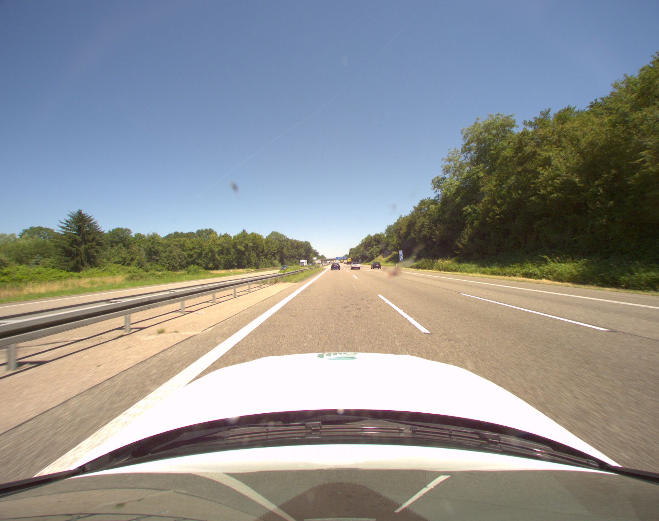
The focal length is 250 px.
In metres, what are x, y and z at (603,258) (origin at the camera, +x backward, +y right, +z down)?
(-15.97, 17.47, -0.01)

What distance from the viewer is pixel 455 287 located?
13.3 m

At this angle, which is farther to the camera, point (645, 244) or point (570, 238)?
point (570, 238)

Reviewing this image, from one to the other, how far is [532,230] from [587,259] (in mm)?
7977

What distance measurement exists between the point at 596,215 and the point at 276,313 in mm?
22735

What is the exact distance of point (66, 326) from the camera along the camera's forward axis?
13.5ft

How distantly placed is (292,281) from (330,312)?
12.5m

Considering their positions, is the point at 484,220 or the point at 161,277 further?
the point at 161,277

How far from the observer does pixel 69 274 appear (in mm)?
47217

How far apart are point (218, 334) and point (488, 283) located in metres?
15.8

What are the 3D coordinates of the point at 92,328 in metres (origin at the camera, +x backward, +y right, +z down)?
(-6.18, -6.05, 1.71)

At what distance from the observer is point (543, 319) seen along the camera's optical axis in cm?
613

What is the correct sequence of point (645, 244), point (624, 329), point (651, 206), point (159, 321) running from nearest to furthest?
1. point (624, 329)
2. point (159, 321)
3. point (651, 206)
4. point (645, 244)

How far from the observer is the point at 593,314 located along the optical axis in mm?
6501

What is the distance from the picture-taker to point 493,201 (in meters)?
27.9

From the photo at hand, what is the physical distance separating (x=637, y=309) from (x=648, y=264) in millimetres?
9802

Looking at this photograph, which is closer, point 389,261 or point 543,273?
point 543,273

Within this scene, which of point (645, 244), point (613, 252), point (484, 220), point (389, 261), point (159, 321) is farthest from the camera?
point (389, 261)

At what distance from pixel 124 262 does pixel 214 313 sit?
3419 inches

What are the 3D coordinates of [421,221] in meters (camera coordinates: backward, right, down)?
(-58.01, 20.58, -8.65)

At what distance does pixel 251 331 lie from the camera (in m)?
5.49

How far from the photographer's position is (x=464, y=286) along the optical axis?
14.2 m

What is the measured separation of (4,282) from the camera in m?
36.5
